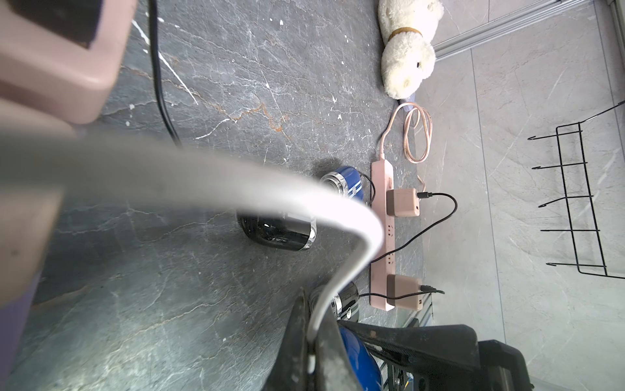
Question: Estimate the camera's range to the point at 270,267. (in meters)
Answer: The depth is 0.193 m.

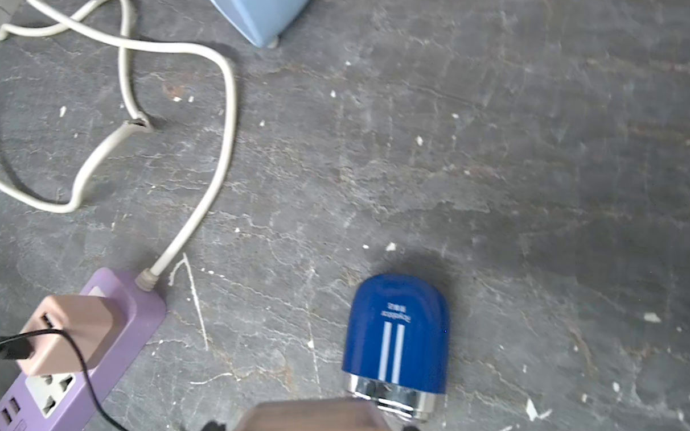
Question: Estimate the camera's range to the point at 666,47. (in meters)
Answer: The depth is 0.244 m.

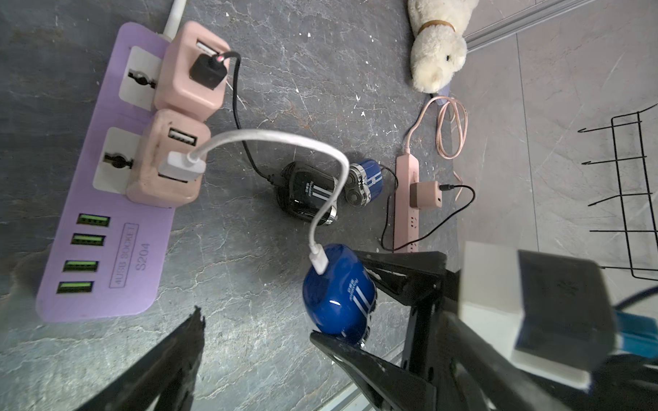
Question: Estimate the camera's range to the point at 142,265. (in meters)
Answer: The depth is 0.136 m.

